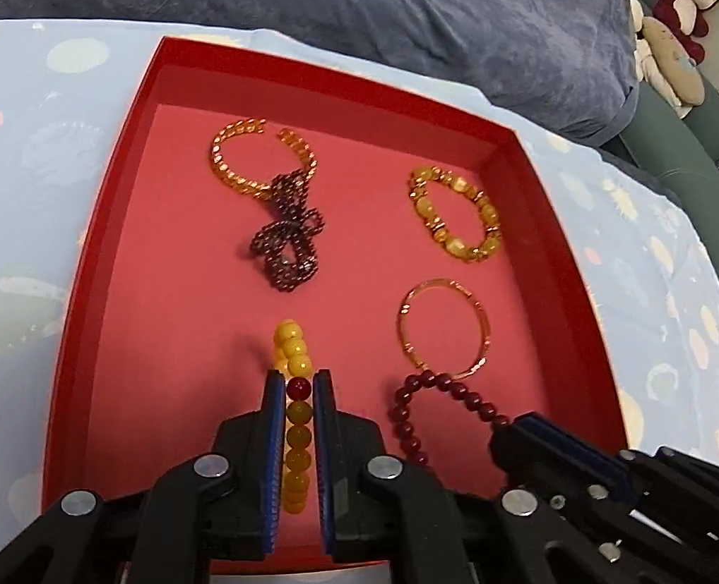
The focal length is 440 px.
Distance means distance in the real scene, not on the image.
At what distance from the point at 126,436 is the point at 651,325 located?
40.5 centimetres

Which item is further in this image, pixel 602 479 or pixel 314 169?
pixel 314 169

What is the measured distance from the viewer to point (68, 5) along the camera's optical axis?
466 millimetres

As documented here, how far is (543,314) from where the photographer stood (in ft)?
0.812

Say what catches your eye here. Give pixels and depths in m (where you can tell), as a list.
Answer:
- red tray (86, 263): 0.122 m
- yellow bead bracelet (294, 351)

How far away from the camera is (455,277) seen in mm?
252

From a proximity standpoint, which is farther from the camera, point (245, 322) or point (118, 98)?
point (118, 98)

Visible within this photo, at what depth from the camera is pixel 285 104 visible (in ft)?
0.792

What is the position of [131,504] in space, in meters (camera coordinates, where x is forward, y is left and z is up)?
(0.068, 0.042, -0.042)

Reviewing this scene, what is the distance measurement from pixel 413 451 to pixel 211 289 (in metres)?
0.116

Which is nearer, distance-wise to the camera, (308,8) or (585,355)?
(585,355)

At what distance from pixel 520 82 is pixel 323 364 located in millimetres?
902

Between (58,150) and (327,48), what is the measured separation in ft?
2.078

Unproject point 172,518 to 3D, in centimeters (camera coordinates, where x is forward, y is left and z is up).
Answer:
(6.1, 3.0, -3.9)

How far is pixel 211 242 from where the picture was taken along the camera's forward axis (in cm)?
19.6

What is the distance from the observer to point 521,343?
0.248 meters

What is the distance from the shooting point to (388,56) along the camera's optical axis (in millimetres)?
732

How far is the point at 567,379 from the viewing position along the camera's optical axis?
0.224 meters
